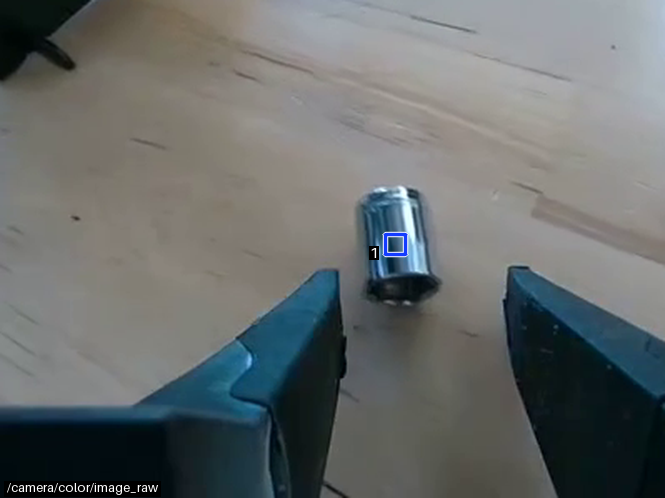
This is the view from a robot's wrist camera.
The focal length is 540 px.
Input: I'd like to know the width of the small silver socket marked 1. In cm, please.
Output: 1.3 cm
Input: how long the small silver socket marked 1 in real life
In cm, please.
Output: 2.5 cm
